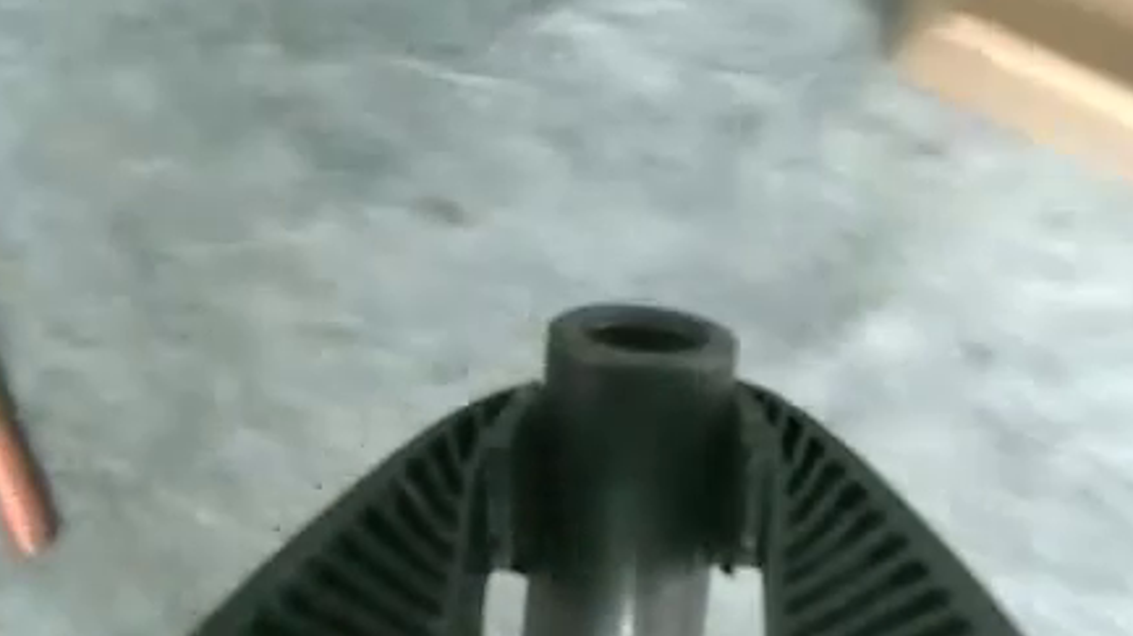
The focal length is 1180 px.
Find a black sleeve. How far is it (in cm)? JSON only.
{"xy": [626, 553], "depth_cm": 11.3}
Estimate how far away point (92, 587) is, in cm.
23.7
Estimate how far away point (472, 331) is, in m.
0.24
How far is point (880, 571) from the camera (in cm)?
9.6
